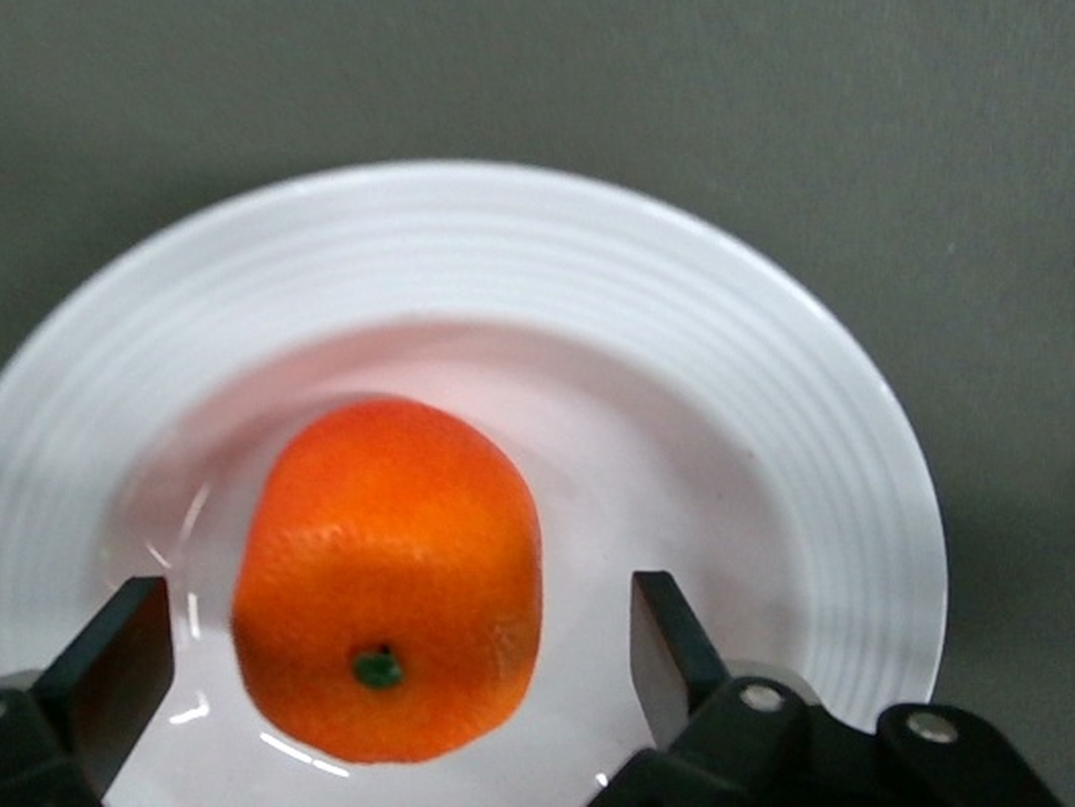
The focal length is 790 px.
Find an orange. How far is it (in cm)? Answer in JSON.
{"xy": [387, 586], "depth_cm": 13.2}
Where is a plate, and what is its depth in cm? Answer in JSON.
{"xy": [407, 238], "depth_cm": 15.3}
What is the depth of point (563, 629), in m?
0.202
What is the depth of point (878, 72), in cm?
16.9
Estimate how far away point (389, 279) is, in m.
0.156
